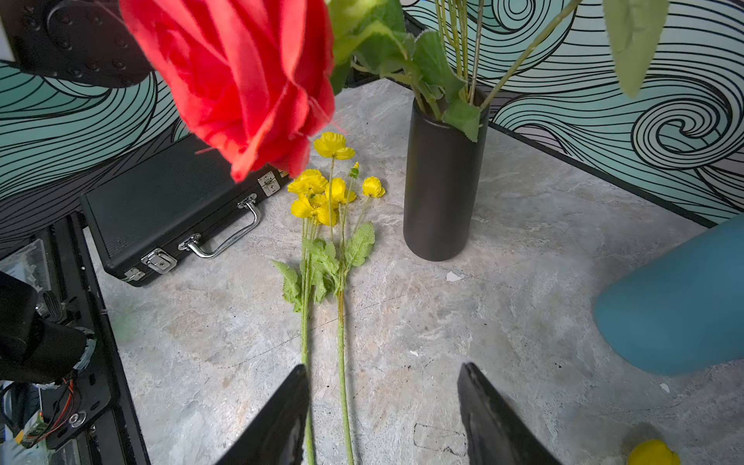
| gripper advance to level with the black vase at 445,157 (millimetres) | 196 |
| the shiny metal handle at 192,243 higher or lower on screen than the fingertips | higher |
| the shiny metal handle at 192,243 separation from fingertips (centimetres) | 44 |
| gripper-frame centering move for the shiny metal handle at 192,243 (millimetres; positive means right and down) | [-300, 114] |
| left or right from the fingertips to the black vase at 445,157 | right |
